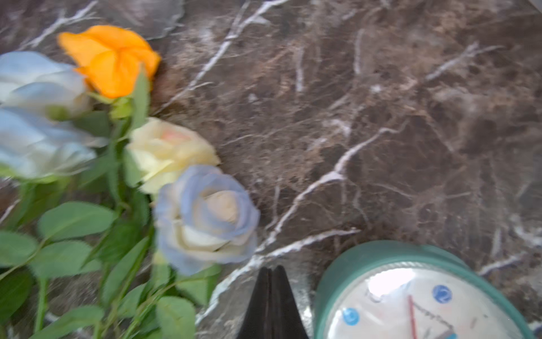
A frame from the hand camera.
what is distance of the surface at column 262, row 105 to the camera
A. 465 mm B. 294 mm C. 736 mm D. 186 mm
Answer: D
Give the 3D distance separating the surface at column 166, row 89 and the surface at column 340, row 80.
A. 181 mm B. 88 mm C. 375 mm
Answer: A
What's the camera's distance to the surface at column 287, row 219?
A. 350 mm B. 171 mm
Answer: B
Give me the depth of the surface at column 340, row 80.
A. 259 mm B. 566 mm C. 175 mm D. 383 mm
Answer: C
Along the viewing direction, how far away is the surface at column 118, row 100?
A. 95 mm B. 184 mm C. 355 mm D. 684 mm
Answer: B
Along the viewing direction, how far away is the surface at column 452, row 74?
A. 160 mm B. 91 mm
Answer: A
